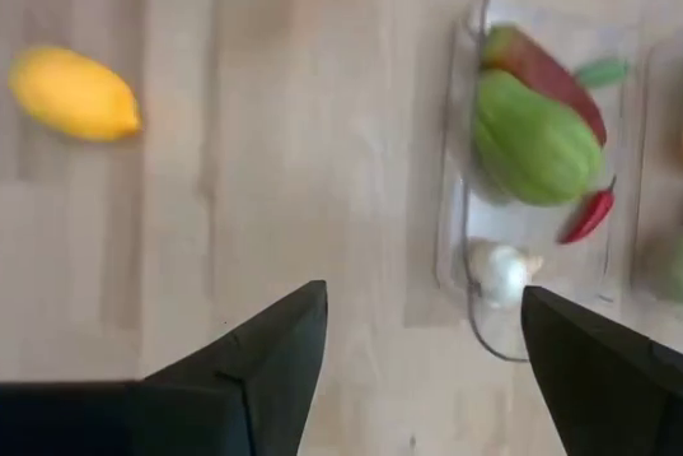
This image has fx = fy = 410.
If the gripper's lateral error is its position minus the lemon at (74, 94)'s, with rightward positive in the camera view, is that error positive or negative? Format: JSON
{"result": "positive"}
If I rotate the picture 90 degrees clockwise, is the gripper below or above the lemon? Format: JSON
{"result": "below"}
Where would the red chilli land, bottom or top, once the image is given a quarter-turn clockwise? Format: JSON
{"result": "bottom"}
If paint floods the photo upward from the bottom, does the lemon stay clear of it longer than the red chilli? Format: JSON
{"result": "yes"}
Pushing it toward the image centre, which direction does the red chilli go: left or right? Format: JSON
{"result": "left"}
